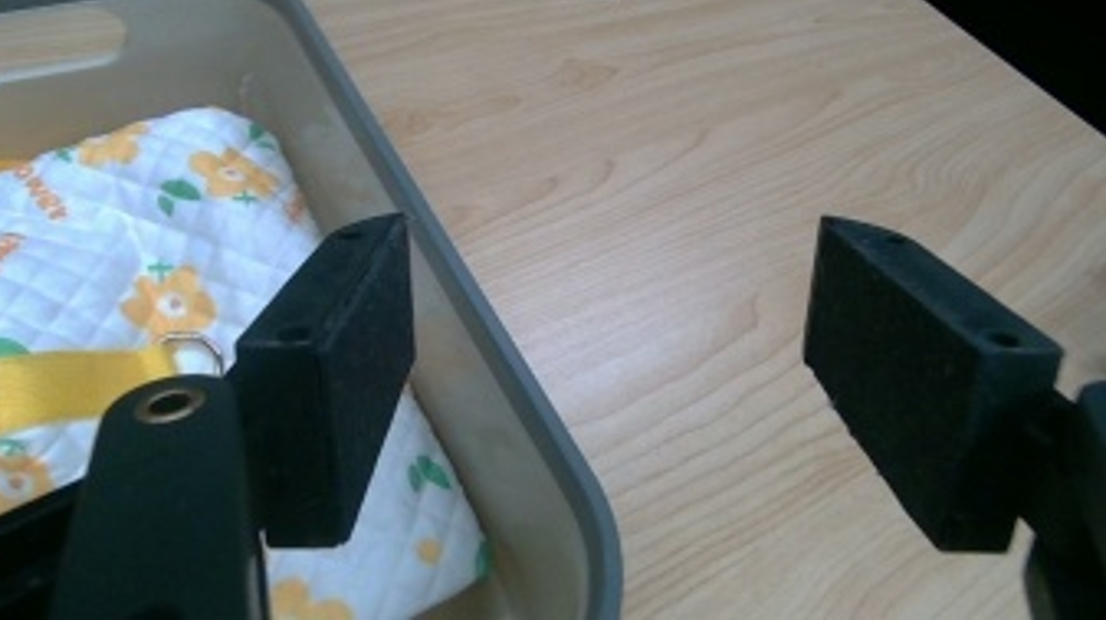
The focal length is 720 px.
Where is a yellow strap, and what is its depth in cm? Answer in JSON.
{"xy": [44, 385], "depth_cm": 19.1}
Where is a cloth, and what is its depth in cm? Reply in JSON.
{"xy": [86, 250], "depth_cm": 22.4}
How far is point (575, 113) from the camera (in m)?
0.378
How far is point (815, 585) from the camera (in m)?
0.246
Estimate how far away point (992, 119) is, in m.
0.453
